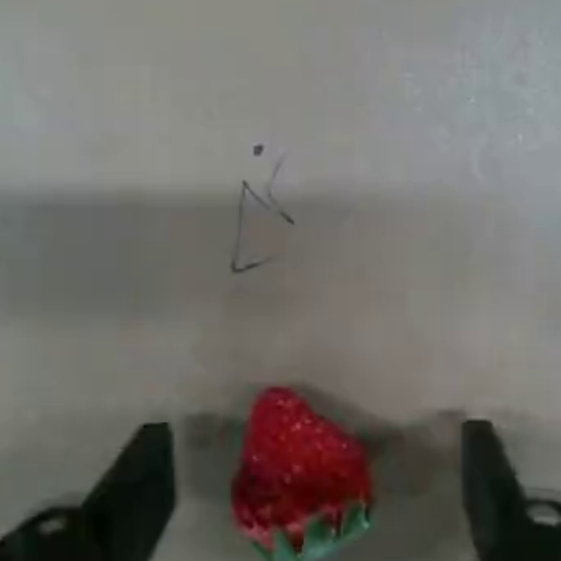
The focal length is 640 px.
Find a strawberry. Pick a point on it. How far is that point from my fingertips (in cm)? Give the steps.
Where the fingertips would meet: at (321, 437), depth ~ 15.6 cm
Strawberry: at (301, 492), depth ~ 13.7 cm
Ahead = object depth - fingertip depth = 13.7 - 15.6 = -1.9 cm
Right of the fingertips ~ -0.3 cm
Down from the fingertips ~ 0.5 cm
Straight-line distance = sqrt(ahead**2 + right**2 + down**2) = sqrt((-1.9)**2 + (-0.3)**2 + 0.5**2) = 2.0 cm
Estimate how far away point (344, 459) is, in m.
0.144
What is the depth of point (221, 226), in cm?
15.8
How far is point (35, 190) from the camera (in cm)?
15.8
